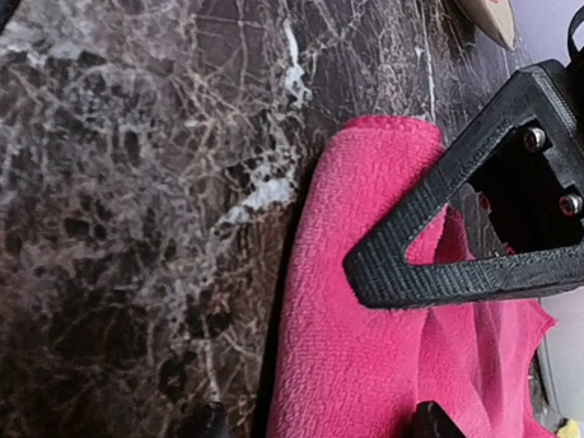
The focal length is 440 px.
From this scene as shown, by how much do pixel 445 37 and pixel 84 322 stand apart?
0.281 meters

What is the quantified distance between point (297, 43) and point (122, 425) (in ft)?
0.419

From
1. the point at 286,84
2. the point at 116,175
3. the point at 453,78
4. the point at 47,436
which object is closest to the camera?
the point at 47,436

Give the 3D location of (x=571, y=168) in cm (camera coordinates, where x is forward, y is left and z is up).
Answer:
(10.1, -7.6, 1.3)

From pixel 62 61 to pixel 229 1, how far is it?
0.060 meters

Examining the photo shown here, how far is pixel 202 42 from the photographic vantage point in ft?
0.370

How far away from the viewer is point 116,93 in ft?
0.301

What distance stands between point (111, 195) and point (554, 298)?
1.059ft

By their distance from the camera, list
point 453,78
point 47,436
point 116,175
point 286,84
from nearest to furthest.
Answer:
point 47,436 → point 116,175 → point 286,84 → point 453,78

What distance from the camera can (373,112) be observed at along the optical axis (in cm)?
17.5

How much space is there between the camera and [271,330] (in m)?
0.118

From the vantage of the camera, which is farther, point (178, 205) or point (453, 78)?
point (453, 78)

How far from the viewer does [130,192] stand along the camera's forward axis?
9.2cm

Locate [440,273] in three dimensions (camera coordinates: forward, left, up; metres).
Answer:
(0.104, -0.037, -0.014)

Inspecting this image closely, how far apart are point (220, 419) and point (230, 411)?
0.052 feet

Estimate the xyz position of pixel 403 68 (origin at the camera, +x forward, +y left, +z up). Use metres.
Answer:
(0.206, -0.056, 0.076)

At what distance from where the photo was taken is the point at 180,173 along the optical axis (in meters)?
0.103

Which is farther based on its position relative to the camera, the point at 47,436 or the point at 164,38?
the point at 164,38

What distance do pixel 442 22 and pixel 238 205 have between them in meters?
0.235

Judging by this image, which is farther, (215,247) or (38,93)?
(215,247)

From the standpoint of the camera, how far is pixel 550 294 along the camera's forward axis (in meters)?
0.112

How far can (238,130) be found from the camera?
0.119 m

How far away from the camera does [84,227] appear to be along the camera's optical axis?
0.083 m
